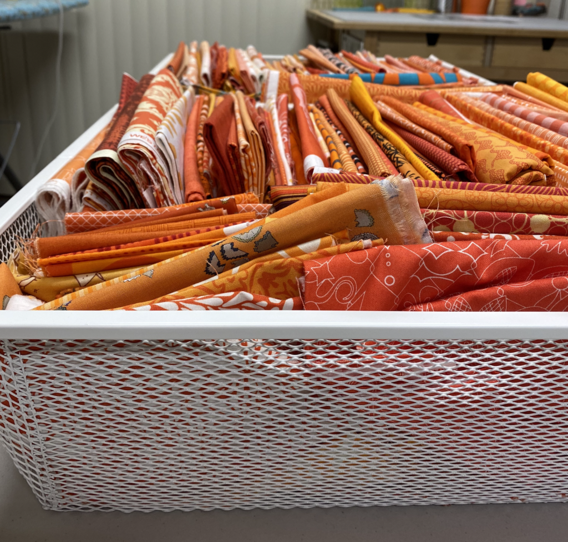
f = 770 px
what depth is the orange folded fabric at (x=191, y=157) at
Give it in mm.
about 708 mm

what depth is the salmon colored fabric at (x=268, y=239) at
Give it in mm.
about 542 mm

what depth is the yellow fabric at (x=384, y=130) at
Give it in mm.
about 761 mm

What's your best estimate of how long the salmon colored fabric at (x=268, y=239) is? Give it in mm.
about 273 mm

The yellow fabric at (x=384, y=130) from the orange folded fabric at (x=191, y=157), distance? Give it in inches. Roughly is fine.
about 8 in

